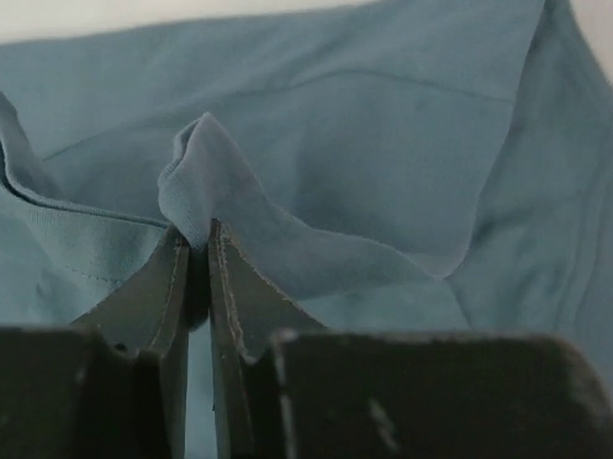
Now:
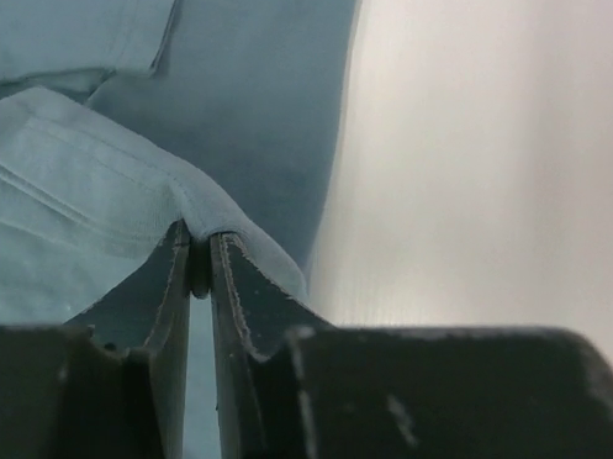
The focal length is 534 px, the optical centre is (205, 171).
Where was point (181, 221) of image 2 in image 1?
moved
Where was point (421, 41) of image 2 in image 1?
out of view
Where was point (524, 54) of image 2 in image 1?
out of view
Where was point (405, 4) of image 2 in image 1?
out of view
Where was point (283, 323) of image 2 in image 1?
on the gripper
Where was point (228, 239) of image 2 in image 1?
on the gripper
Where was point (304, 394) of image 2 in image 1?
on the gripper
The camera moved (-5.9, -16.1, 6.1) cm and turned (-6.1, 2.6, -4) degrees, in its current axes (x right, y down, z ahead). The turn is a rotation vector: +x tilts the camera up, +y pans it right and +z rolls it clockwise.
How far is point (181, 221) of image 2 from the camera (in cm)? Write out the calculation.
Match in image 1: it moved, so can't triangulate
Depth by eye ≈ 14.3 cm
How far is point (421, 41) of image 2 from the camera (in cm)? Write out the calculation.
Match in image 1: out of view, so can't triangulate
Depth by eye ≈ 22.8 cm
